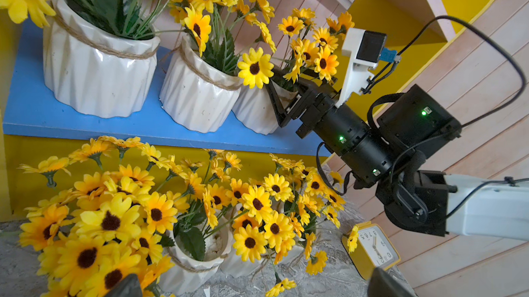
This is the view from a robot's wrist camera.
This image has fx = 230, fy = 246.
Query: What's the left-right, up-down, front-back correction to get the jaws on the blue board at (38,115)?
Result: 183 mm to the left, 25 mm up, 124 mm forward
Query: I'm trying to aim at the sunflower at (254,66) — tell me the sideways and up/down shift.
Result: 0 mm to the left, 53 mm up
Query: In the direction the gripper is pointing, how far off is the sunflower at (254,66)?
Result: ~188 mm
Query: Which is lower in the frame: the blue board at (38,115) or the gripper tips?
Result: the gripper tips
